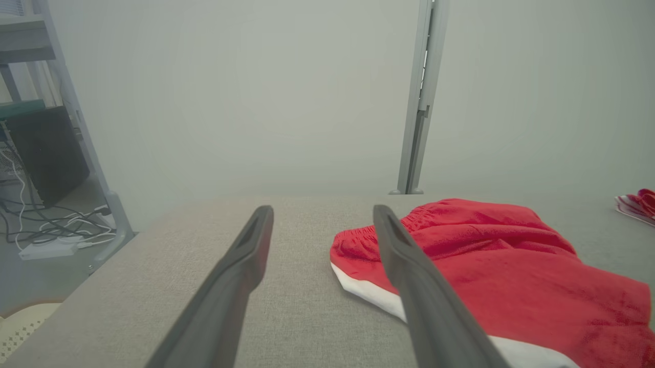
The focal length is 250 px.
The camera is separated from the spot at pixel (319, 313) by 23.9 cm.
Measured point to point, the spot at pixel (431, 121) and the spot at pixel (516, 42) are 28.3 cm apart.
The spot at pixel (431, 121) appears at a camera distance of 73.5 cm.
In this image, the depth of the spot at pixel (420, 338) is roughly 6.3 cm.
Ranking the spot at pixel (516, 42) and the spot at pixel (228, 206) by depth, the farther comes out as the spot at pixel (516, 42).
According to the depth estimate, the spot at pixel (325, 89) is 69.1 cm from the camera.
